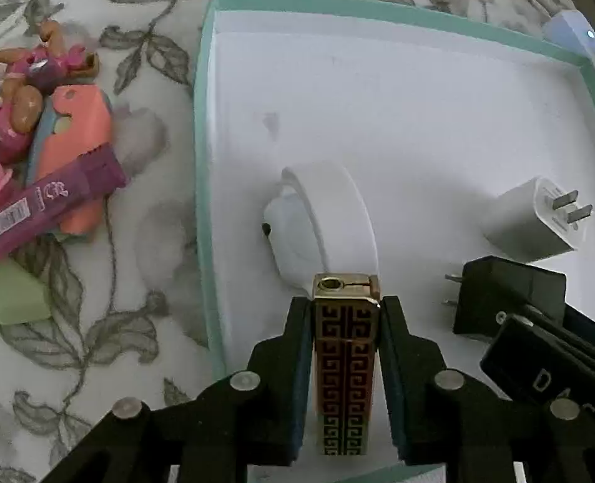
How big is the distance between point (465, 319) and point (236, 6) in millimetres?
195

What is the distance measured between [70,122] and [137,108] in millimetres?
37

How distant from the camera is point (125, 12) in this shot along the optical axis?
0.181 metres

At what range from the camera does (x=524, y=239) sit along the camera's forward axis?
6.71 inches

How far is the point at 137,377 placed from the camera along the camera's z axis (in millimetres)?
149

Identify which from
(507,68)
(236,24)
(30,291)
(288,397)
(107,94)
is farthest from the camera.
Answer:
(507,68)

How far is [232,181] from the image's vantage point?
0.172 metres

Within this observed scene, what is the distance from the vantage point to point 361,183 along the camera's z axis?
0.184 meters

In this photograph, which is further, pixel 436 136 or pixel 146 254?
pixel 436 136

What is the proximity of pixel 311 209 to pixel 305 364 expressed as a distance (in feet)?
0.178

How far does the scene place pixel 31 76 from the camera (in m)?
0.140

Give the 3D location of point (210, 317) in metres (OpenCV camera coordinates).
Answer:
(-0.032, 0.028, 0.135)

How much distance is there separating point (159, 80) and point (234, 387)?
16.2cm

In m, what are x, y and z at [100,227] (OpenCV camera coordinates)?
(-0.090, -0.005, 0.158)

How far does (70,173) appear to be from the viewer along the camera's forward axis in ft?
0.428

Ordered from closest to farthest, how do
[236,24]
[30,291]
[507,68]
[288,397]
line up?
[288,397]
[30,291]
[236,24]
[507,68]

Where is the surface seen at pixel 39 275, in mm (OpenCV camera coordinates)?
(-120, 18, 148)

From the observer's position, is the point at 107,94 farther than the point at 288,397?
Yes

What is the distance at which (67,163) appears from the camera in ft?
0.463

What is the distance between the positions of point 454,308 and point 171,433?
0.496ft

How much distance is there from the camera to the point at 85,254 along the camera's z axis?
0.508 feet

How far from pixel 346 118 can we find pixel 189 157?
82 millimetres

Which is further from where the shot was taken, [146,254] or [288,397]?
[146,254]
